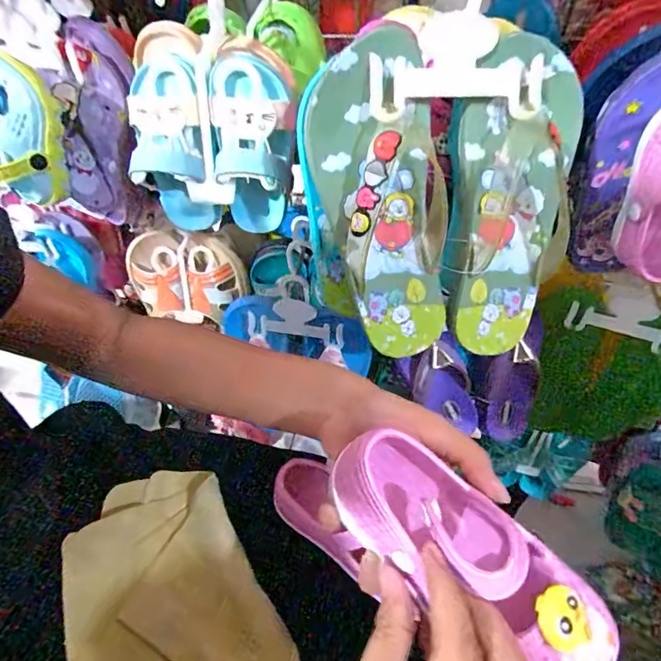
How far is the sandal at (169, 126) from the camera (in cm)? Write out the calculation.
Opposite edges: (157, 21), (183, 230)
True size: about 17.2 cm
Size in the image = sqrt((183 - 157)^2 + (230 - 21)^2) = 211 px
Focal length: about 440 px
Depth = focal length * true size / size in the image = 440 * 17.2 / 211 = 35.9 cm
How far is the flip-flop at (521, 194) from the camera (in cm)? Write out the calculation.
Opposite edges: (519, 30), (492, 356)
True size: about 23.2 cm
Size in the image = sqrt((519 - 492)^2 + (356 - 30)^2) = 327 px
Depth = focal length * true size / size in the image = 440 * 23.2 / 327 = 31.2 cm
